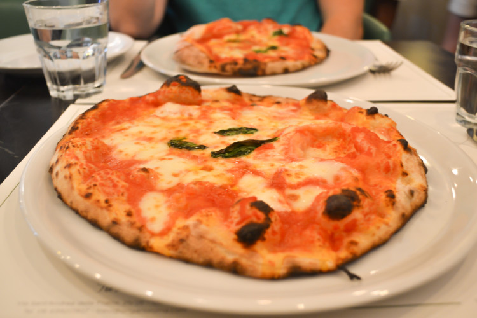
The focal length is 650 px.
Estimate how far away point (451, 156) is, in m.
0.56
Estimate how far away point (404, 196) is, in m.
0.51
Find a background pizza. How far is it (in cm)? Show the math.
Pixel: (248, 48)
Opposite edges: (175, 48), (327, 48)
Size in pixels = 327 - 175 = 152 px
True size ≈ 19.7 cm
Distance = focal length · true size / size in pixels = 650 · 19.7 / 152 = 84.2 cm
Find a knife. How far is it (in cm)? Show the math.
Pixel: (136, 62)
Opposite edges: (125, 77), (154, 36)
Size in pixels = √((154 - 125)² + (77 - 36)²) = 50 px
True size ≈ 6.4 cm
Distance = focal length · true size / size in pixels = 650 · 6.4 / 50 = 83.2 cm
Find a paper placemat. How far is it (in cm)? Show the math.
Pixel: (353, 88)
Opposite edges: (76, 101), (453, 91)
Size in pixels = √((453 - 76)² + (101 - 91)²) = 377 px
True size ≈ 45.2 cm
Distance = focal length · true size / size in pixels = 650 · 45.2 / 377 = 77.9 cm
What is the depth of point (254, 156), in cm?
54.8
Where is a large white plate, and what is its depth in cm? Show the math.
Pixel: (310, 76)
Opposite edges: (144, 63), (369, 65)
Size in pixels = √((369 - 144)² + (65 - 63)²) = 225 px
True size ≈ 28.6 cm
Distance = focal length · true size / size in pixels = 650 · 28.6 / 225 = 82.6 cm
